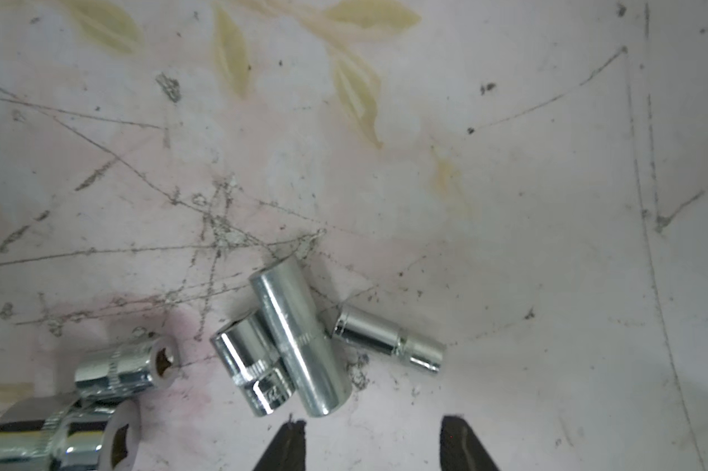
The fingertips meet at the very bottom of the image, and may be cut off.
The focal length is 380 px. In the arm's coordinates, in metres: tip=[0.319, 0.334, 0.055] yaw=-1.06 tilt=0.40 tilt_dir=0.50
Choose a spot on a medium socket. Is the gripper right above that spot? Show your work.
Medium socket: pixel (302, 340)
Where the gripper would land: (370, 370)
Gap right in the image ≈ -0.022 m
Gap up in the image ≈ 0.017 m
Image right, in the arm's axes = (cos(yaw), sin(yaw)) = (cos(-1.06), sin(-1.06)) = (0.489, -0.872)
Image up, in the arm's axes = (-sin(yaw), cos(yaw)) = (0.872, 0.489)
Move = gap right × image right + gap up × image up = -0.022 × (0.489, -0.872) + 0.017 × (0.872, 0.489) = (0.004, 0.027) m
Target = tip + move = (0.319, 0.334) + (0.004, 0.027) = (0.323, 0.361) m
Length of the move = √(0.004² + 0.027²) = 0.027 m
Lined up (within 0.02 m)? 0.027 ≥ 0.02, so no
